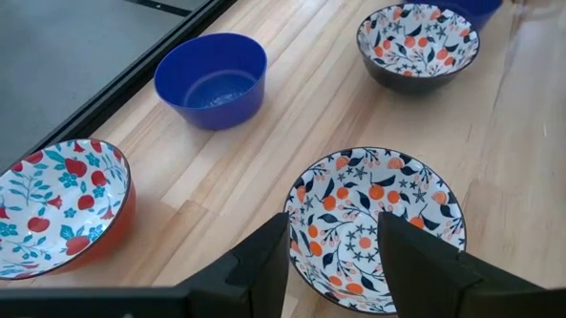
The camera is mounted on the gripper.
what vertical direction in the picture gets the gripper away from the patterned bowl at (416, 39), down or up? down
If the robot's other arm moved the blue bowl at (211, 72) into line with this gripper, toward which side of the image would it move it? right
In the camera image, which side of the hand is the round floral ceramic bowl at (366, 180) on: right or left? right
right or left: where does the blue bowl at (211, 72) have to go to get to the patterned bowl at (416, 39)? right
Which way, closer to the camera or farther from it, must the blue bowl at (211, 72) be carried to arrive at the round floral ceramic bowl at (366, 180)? closer
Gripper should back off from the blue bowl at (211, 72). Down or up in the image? down
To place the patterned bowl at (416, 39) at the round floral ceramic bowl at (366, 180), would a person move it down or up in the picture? down
